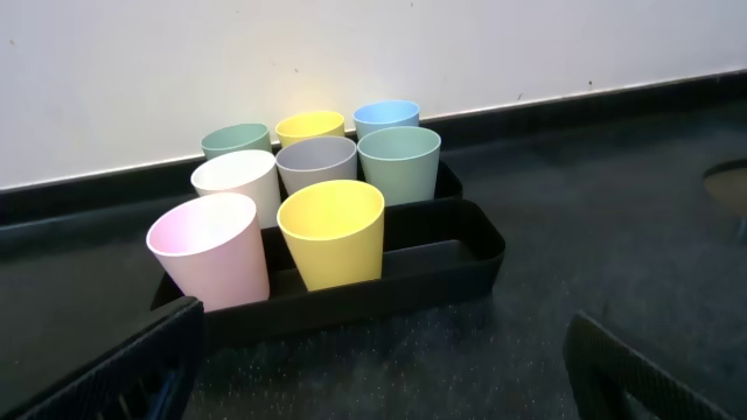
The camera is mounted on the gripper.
The yellow cup at (330, 215) is approximately 0.069 meters in width.
Seen from the camera, the yellow cup at (330, 215) lies at a depth of 0.320 meters.
